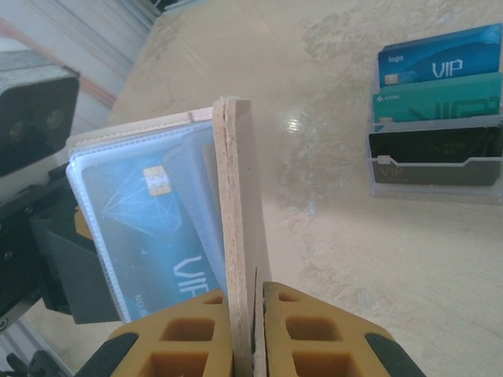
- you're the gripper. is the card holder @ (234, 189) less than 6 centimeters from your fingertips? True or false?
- True.
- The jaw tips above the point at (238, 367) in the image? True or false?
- True.
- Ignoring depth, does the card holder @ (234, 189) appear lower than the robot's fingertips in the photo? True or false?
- False.
